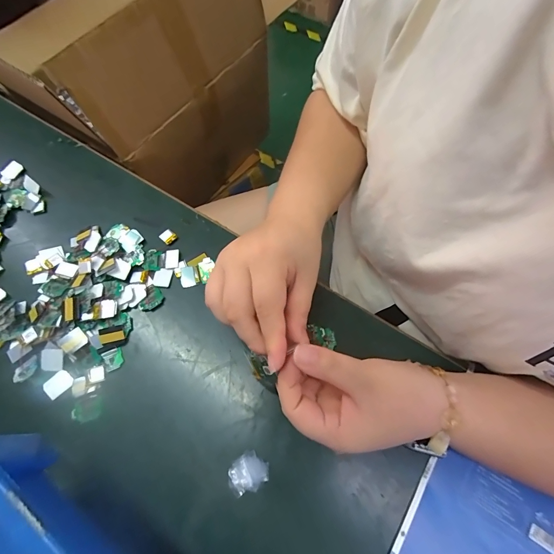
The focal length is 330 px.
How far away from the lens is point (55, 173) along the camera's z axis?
1.350 ft

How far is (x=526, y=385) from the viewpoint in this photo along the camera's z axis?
0.239 meters

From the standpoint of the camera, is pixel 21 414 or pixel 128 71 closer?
pixel 21 414

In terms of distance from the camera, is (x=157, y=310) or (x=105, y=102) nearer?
(x=157, y=310)

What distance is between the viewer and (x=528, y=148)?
0.623 feet

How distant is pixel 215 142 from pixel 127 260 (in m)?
0.357

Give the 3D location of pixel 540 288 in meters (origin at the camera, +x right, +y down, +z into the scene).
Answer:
(0.149, 0.007, 0.186)

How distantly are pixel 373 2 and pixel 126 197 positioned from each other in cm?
31.1

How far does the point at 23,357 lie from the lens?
0.311 m

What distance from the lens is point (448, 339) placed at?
0.941 ft

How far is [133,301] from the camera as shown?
33.4 centimetres

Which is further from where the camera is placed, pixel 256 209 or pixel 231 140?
pixel 231 140

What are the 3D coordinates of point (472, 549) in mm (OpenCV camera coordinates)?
(151, 210, 253)

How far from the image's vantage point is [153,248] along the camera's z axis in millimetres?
360

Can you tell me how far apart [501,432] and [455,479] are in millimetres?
74

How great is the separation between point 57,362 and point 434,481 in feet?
1.134

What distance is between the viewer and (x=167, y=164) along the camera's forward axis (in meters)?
0.524

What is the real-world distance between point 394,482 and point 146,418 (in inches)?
8.65

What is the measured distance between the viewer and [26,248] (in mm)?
360

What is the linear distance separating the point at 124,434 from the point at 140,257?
172 mm

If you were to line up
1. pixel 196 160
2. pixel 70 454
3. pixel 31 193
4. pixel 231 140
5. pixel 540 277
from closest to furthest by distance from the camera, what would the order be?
pixel 540 277, pixel 70 454, pixel 31 193, pixel 196 160, pixel 231 140

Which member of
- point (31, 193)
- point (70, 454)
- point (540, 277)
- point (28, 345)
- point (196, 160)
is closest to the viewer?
point (540, 277)

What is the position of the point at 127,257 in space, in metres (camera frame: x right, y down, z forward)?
(-0.159, -0.021, 0.350)
